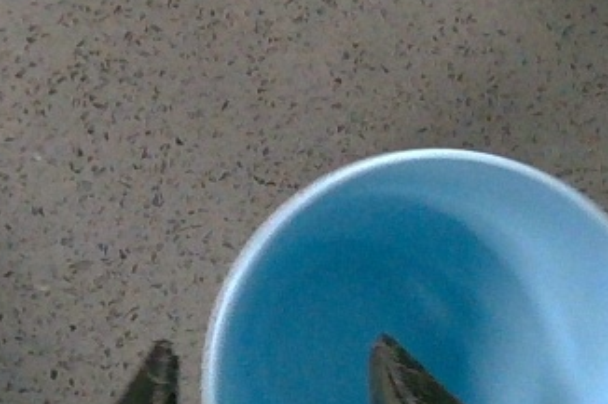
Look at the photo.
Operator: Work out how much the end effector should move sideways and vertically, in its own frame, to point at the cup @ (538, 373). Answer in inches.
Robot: 2.4 right / 1.7 down
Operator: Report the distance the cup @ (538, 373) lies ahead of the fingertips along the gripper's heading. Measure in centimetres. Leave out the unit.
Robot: 4.1
